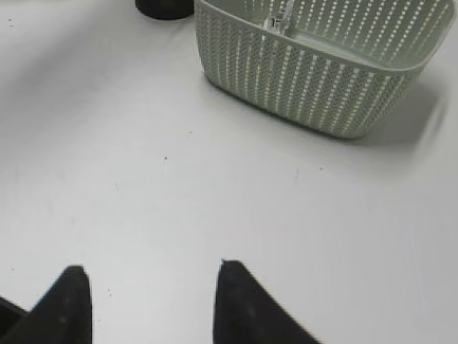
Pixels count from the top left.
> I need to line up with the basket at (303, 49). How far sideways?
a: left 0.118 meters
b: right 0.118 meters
b: right 0.118 meters
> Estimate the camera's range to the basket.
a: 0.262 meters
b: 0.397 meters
b: 0.397 meters
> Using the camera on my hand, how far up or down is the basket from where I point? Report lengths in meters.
Up 0.011 meters
